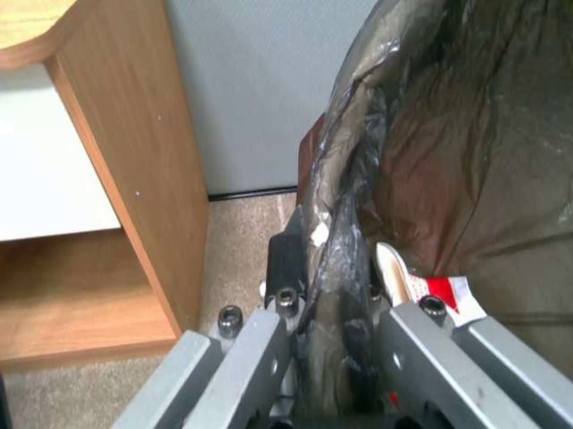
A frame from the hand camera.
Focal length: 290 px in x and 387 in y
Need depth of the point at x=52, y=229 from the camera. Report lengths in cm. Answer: 34.2 centimeters
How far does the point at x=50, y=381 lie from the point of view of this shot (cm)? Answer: 53.9 centimeters
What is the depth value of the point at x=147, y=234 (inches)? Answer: 15.0 inches
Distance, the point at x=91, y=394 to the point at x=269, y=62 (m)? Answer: 0.567 meters
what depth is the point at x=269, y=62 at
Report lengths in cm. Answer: 54.9 centimeters
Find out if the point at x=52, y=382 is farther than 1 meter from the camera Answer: no
